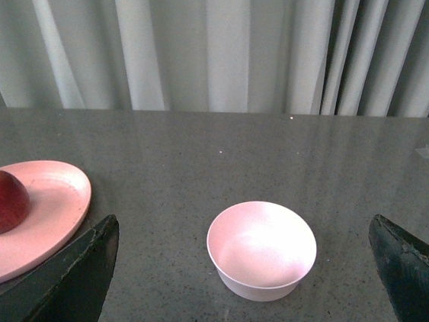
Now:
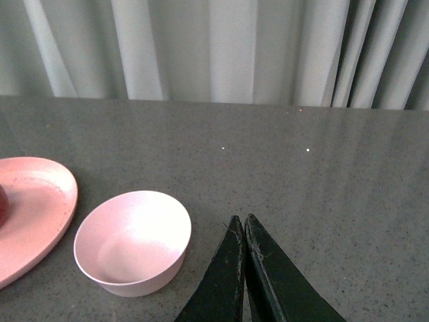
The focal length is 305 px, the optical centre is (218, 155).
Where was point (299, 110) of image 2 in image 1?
[291, 117]
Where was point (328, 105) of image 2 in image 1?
[316, 113]
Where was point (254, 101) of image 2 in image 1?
[249, 110]
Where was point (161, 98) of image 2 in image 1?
[163, 108]
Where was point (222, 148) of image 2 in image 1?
[220, 152]
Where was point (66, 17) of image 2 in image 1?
[77, 36]
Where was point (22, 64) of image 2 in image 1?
[34, 78]
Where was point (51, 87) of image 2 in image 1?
[61, 99]
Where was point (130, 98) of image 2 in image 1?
[134, 108]
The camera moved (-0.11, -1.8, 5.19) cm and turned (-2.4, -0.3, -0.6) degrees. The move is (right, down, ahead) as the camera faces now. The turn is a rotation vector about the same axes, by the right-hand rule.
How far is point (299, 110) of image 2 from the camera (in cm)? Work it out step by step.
In image 1: (291, 117)
Lens distortion: small
Corrected for the turn = (291, 117) rotated by (2.4, 0.3, 0.6) degrees = (294, 105)
Parallax in x = 294 − 299 = -5 px, too small to triangulate
Depth ≈ 67.0 cm
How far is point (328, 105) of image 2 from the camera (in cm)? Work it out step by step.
In image 1: (316, 113)
Lens distortion: small
Corrected for the turn = (316, 113) rotated by (2.4, 0.3, 0.6) degrees = (319, 101)
Parallax in x = 319 − 328 = -9 px, too small to triangulate
Depth ≈ 65.9 cm
